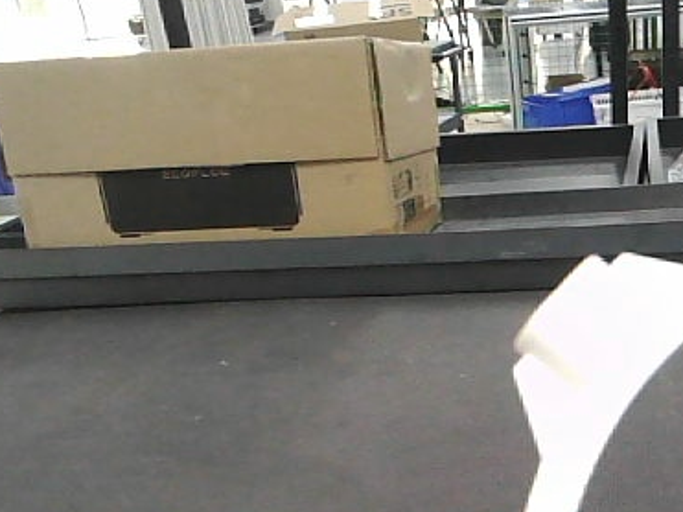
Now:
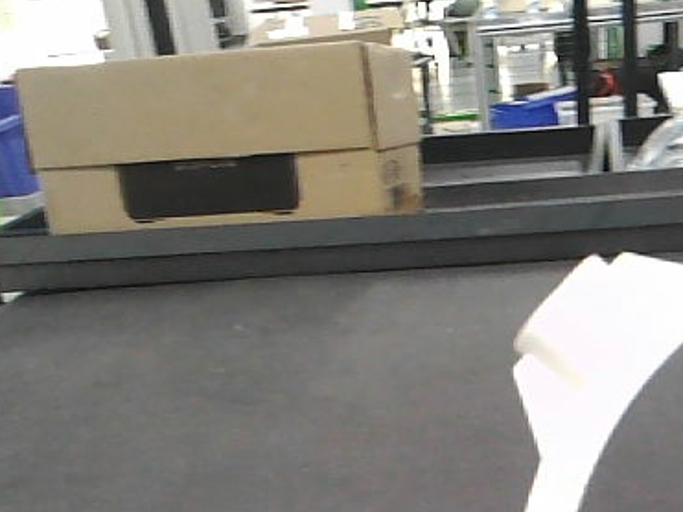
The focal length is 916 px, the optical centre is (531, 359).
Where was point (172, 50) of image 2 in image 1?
[185, 42]
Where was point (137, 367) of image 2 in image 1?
[105, 408]
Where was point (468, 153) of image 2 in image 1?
[495, 154]
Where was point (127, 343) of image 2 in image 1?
[100, 377]
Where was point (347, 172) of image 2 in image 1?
[352, 184]
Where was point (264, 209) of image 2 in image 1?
[260, 224]
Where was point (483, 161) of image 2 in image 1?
[511, 162]
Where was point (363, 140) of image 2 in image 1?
[370, 149]
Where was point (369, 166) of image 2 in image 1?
[377, 178]
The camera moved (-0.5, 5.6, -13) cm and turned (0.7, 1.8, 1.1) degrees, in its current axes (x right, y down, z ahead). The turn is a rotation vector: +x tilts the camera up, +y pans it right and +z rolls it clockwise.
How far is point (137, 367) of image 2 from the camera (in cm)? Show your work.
Same point in image 1: (105, 408)
Lens distortion: small
Without the rotation = (105, 408) rotated by (-0.7, -1.8, -1.1) degrees = (70, 429)
Disparity in x = 70 - 137 = -67 px
Pixels from centre = 70 - 531 = -461 px
Depth = (focal length * move right - pixels from centre * move ahead) / disparity = (916 * (-0.5) - (-461) * (-13)) / (-67) = (-458 - 5993) / (-67) = -6451 / (-67) = 96.3 cm
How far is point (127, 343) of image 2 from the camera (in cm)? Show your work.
Same point in image 1: (100, 377)
Lens distortion: small
Without the rotation = (100, 377) rotated by (-0.7, -1.8, -1.1) degrees = (65, 397)
Disparity in x = 65 - 127 = -62 px
Pixels from centre = 65 - 531 = -466 px
Depth = (focal length * move right - pixels from centre * move ahead) / disparity = (916 * (-0.5) - (-466) * (-13)) / (-62) = (-458 - 6058) / (-62) = -6516 / (-62) = 105.1 cm
